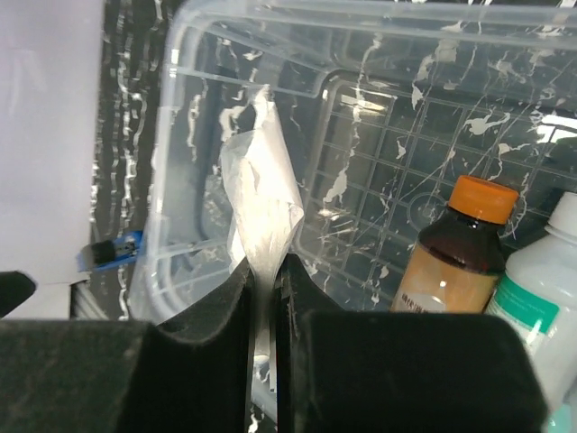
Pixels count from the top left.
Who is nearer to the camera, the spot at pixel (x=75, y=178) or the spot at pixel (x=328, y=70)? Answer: In this photo, of the spot at pixel (x=75, y=178) and the spot at pixel (x=328, y=70), the one closer to the camera is the spot at pixel (x=328, y=70).
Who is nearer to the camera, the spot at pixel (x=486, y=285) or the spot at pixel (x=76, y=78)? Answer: In this photo, of the spot at pixel (x=486, y=285) and the spot at pixel (x=76, y=78), the one closer to the camera is the spot at pixel (x=486, y=285).
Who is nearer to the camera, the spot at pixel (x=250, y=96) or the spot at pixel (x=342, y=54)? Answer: In this photo, of the spot at pixel (x=250, y=96) and the spot at pixel (x=342, y=54), the one closer to the camera is the spot at pixel (x=250, y=96).
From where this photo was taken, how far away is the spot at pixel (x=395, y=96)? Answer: The picture puts the spot at pixel (x=395, y=96) at a depth of 22.5cm.
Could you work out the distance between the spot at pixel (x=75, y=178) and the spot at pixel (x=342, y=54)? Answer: The distance from the spot at pixel (x=75, y=178) to the spot at pixel (x=342, y=54) is 45.6cm.
